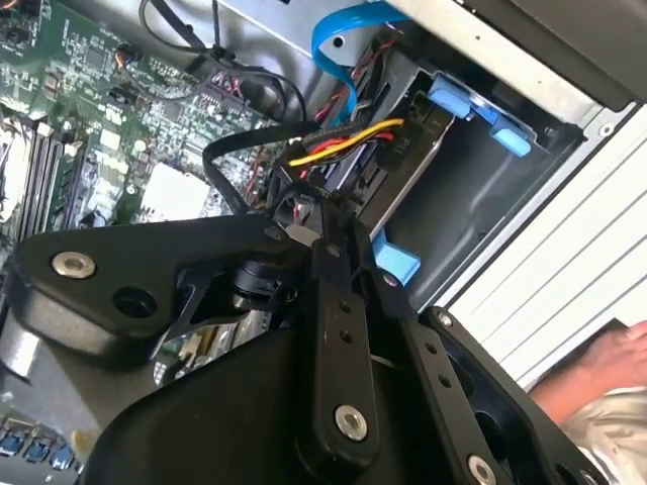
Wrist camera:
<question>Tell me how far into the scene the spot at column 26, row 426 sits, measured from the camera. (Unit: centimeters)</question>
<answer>32.6 cm.</answer>
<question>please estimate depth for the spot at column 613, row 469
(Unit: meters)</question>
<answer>0.678 m.</answer>
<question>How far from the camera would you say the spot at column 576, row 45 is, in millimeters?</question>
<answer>132 mm.</answer>
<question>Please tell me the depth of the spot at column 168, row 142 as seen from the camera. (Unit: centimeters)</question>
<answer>30.6 cm.</answer>
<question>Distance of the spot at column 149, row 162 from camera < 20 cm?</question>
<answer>Nope.</answer>
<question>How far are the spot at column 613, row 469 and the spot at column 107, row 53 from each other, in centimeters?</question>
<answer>92.2 cm.</answer>
